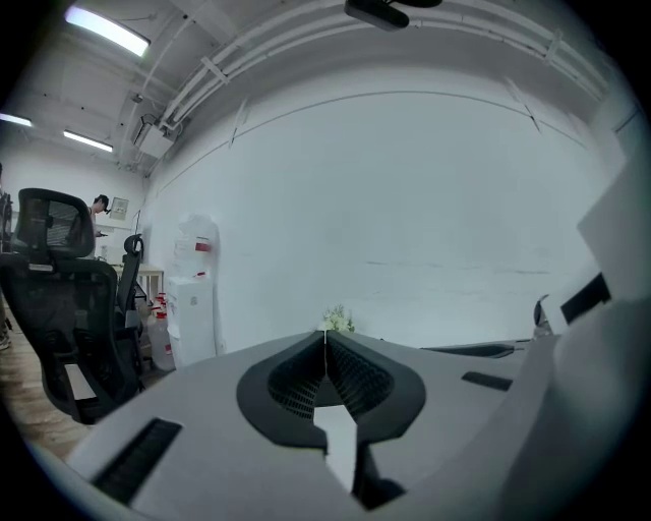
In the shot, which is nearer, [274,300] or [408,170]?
[408,170]

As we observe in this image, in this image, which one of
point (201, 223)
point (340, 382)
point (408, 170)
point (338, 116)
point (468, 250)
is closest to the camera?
point (340, 382)

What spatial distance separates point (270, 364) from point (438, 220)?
2.364 feet

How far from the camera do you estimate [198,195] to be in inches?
48.24

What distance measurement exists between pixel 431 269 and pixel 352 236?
35.9 centimetres

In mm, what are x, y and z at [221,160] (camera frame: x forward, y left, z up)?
(1130, 965, 917)

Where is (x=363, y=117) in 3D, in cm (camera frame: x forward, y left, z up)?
(67.8, -21.9, 80.0)

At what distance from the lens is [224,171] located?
3.551 feet

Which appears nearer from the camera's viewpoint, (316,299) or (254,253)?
(316,299)

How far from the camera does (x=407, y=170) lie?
0.594 metres

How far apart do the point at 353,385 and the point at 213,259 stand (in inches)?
51.07

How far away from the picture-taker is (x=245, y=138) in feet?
3.361

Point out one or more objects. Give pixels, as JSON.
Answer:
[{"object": "water dispenser", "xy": [193, 290]}]

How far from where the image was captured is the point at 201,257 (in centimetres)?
95.2

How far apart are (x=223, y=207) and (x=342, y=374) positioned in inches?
52.06

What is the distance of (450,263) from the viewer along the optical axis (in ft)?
1.701

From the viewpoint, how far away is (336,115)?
739mm

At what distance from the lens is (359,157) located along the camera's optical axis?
26.62 inches
